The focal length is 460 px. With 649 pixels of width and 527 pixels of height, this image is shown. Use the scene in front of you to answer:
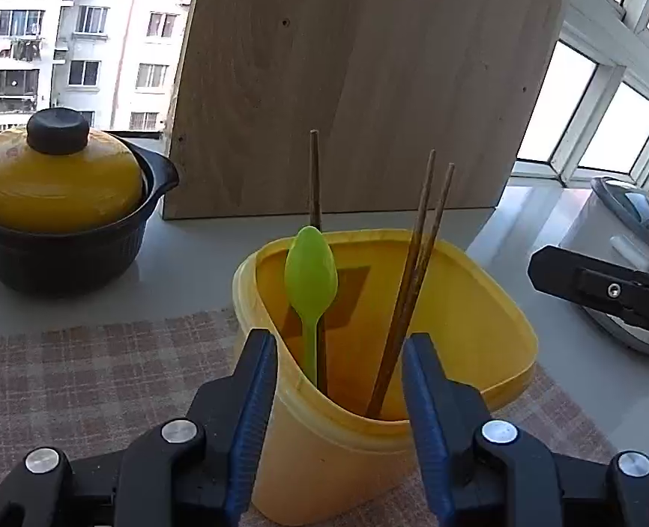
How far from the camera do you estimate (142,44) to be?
439mm

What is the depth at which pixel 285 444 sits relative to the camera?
18.8 cm

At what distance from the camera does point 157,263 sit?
0.388 meters

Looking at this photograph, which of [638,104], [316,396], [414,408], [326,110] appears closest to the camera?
[414,408]

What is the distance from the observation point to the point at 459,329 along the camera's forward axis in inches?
10.48

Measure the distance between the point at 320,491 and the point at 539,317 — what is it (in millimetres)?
409

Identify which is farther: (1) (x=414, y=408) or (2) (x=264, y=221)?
(2) (x=264, y=221)

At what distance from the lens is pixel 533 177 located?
974mm

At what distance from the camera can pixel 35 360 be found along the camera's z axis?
0.264 metres

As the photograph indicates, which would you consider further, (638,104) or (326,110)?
(638,104)

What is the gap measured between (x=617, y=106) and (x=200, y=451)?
1.407 metres

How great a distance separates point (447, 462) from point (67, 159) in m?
0.312

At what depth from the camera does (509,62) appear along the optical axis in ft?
1.855

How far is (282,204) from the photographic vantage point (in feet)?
1.654

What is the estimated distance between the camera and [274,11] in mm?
371

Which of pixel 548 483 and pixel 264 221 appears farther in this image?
pixel 264 221

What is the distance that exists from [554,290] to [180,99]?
34.1 cm

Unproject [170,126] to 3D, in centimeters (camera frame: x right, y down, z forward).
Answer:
(-14.3, -12.5, 39.7)

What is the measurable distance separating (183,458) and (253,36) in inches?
15.22

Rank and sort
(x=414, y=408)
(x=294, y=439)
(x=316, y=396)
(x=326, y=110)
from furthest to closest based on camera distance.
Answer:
1. (x=326, y=110)
2. (x=294, y=439)
3. (x=316, y=396)
4. (x=414, y=408)

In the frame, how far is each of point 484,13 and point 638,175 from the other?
1.324m

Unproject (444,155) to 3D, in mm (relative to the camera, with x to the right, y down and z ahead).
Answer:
(162, -146, 599)

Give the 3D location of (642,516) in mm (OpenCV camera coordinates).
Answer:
(50, 42, 53)
